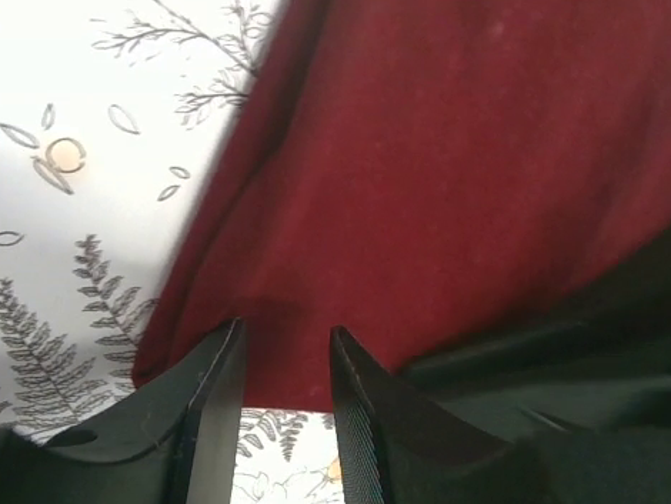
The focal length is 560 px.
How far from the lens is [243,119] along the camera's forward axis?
0.133 m

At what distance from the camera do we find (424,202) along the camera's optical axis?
173 millimetres

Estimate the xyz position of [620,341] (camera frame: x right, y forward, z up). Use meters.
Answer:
(0.094, 0.193, -0.030)

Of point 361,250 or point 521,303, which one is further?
point 521,303

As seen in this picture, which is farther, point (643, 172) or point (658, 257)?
point (643, 172)

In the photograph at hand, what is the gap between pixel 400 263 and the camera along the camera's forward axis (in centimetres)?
17.7

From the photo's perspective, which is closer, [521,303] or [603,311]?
[603,311]

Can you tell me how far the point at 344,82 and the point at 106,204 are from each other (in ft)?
0.212

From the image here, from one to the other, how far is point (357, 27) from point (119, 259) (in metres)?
0.079

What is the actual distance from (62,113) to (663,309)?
0.623ft

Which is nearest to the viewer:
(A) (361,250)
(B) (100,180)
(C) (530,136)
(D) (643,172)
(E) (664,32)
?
(B) (100,180)

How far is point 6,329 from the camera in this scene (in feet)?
0.382

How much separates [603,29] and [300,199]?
12.3cm

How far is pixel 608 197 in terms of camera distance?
231 mm

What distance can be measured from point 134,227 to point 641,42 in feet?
0.617

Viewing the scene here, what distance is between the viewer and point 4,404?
0.403 ft

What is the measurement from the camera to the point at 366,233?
0.538ft

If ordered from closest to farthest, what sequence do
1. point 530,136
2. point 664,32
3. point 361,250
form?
point 361,250 < point 530,136 < point 664,32

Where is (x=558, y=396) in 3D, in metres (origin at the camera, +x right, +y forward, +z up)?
(0.069, 0.178, -0.045)

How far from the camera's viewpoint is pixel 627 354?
0.590ft

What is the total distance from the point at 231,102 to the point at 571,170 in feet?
0.443

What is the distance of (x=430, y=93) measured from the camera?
158mm

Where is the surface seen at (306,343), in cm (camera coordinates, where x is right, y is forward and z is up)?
(-0.9, 16.5, -2.7)
